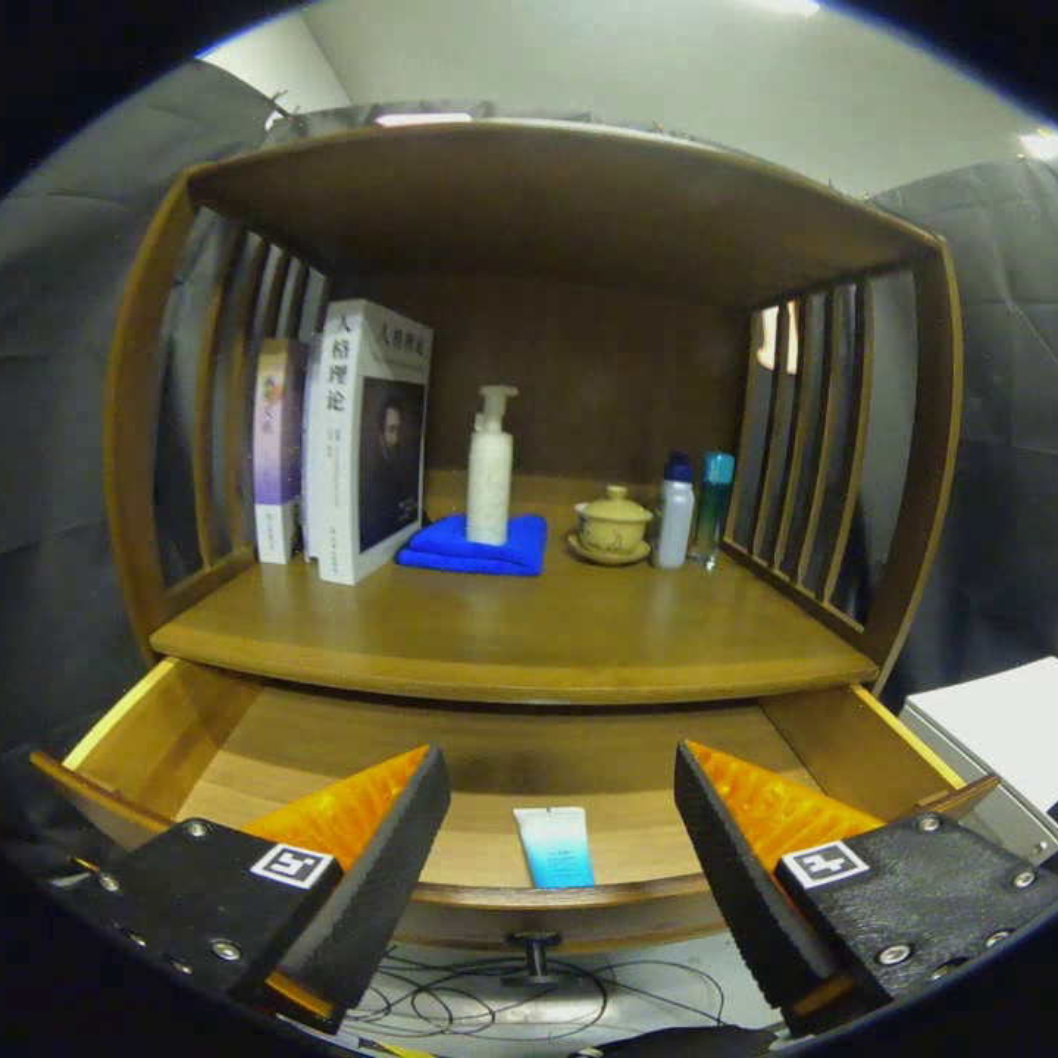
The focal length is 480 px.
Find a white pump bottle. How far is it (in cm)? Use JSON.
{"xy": [491, 450], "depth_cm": 47.3}
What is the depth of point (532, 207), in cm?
29.9
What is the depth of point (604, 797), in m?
0.302
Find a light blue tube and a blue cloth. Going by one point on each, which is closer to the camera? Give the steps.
Light blue tube: pixel (550, 825), depth ≈ 26.4 cm
Blue cloth: pixel (438, 548), depth ≈ 44.8 cm
Comparison: 26.4 < 44.8
Answer: light blue tube
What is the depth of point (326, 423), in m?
0.346
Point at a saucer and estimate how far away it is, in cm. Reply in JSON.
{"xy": [595, 556], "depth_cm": 49.5}
